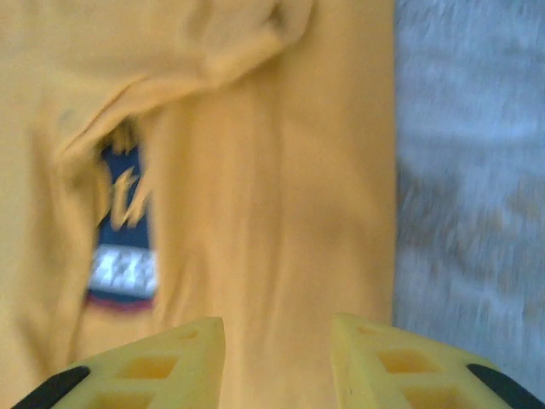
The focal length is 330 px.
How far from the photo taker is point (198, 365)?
0.067 metres

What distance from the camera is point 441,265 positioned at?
0.110 m

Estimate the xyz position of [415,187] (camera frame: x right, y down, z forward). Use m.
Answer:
(0.048, -0.006, 0.112)

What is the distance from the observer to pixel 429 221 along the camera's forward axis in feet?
0.364

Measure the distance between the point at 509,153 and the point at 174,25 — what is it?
140 mm

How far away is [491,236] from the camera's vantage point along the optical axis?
4.10 inches

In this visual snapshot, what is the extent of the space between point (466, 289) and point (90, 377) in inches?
4.24

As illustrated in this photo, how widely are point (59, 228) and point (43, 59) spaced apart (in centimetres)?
9.1

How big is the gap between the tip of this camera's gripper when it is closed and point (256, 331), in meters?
0.048

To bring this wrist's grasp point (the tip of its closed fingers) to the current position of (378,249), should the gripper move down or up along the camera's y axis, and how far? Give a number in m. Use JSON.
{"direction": "up", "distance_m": 0.020}

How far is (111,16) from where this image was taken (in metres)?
0.159

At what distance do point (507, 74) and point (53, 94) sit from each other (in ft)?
0.662

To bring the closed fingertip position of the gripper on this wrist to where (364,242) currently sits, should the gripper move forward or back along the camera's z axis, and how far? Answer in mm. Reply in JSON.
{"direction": "forward", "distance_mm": 26}

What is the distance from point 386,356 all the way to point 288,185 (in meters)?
0.073

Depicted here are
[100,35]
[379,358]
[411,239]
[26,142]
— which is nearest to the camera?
[379,358]

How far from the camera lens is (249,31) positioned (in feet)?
0.429

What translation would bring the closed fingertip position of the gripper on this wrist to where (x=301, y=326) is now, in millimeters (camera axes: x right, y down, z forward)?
(10, 12, 37)

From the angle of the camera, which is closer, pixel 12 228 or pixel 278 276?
pixel 278 276

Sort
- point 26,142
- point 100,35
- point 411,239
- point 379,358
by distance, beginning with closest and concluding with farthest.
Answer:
point 379,358, point 411,239, point 100,35, point 26,142

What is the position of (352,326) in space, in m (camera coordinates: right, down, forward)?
(0.019, 0.030, 0.081)

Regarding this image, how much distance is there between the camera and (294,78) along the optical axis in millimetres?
126

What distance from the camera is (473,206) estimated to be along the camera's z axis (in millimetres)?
106

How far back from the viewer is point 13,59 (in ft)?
0.616

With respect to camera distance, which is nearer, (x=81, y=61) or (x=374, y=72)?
(x=374, y=72)

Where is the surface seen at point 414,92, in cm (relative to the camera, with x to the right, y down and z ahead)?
(4.7, -3.8, 11.1)

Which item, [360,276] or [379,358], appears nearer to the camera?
[379,358]
